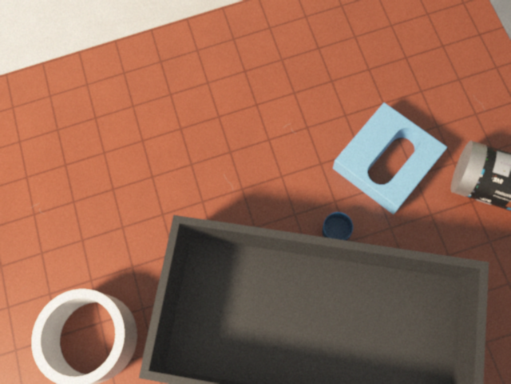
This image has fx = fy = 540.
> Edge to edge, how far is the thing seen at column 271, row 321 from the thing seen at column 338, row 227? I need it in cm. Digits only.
0.9
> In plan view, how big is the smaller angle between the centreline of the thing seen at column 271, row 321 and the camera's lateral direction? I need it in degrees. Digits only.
9
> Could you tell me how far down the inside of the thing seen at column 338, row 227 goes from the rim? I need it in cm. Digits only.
2.1
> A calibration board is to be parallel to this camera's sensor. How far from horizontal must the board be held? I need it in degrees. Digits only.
17
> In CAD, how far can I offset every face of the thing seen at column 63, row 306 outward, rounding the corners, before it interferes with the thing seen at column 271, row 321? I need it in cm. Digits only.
3.0
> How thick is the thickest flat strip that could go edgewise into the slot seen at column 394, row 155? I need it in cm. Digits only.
2.9
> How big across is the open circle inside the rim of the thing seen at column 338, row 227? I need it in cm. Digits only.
3.0
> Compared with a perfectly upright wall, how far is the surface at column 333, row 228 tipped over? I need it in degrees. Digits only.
90
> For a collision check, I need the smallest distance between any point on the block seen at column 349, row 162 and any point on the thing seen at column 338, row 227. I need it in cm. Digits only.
4.0
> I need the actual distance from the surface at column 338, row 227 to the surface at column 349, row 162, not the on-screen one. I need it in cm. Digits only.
7.3
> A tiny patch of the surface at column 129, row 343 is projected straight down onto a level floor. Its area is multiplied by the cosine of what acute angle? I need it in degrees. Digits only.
90
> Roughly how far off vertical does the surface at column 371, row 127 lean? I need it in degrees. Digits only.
90
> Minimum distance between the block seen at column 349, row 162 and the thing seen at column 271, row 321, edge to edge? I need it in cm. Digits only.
5.4
